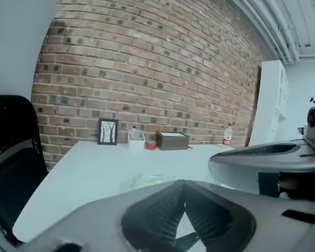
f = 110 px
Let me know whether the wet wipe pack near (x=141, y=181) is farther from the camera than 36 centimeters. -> No.
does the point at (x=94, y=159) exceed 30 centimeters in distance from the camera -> Yes.
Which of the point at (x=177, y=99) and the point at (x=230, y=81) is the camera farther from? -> The point at (x=230, y=81).
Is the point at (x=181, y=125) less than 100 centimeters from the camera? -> Yes.
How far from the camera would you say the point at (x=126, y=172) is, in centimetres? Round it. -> 42 centimeters.
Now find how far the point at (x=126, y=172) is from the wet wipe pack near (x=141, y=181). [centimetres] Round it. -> 16 centimeters.
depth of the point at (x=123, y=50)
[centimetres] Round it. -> 60 centimeters.
